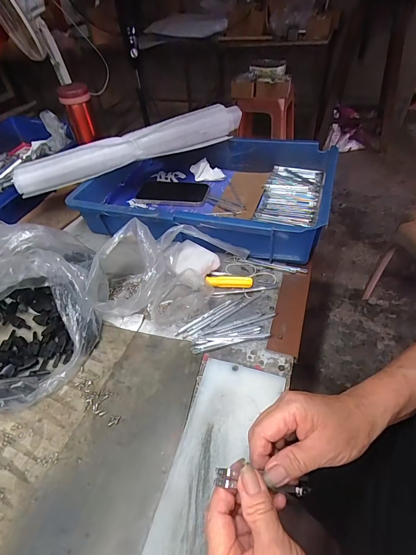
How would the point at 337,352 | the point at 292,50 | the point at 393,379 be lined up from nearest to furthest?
the point at 393,379 → the point at 337,352 → the point at 292,50

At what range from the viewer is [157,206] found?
2.011ft

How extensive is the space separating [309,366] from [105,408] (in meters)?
0.815

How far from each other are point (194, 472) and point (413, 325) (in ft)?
3.416

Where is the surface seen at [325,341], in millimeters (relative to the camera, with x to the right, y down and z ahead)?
(405, 220, 1069)

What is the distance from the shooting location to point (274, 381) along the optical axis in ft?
1.138

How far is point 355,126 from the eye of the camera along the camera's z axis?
65.82 inches

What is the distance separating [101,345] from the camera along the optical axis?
1.345 ft

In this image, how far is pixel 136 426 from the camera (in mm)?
336

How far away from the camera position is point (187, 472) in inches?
11.53

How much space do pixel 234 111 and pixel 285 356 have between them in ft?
1.556

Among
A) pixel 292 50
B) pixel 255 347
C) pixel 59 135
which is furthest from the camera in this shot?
pixel 292 50

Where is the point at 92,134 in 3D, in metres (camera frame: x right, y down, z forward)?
(-0.242, -0.298, 0.646)

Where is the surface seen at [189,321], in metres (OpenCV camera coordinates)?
(-0.024, 0.059, 0.419)

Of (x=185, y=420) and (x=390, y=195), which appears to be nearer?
(x=185, y=420)

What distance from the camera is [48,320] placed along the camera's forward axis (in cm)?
43.2

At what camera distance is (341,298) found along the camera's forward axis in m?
1.180

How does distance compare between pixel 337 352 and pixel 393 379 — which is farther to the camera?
pixel 337 352

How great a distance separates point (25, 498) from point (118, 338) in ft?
0.603

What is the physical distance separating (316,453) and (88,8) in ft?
5.910

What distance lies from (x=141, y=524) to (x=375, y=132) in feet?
6.697

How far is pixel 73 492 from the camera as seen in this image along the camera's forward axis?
298 millimetres

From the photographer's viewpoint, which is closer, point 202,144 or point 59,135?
point 202,144
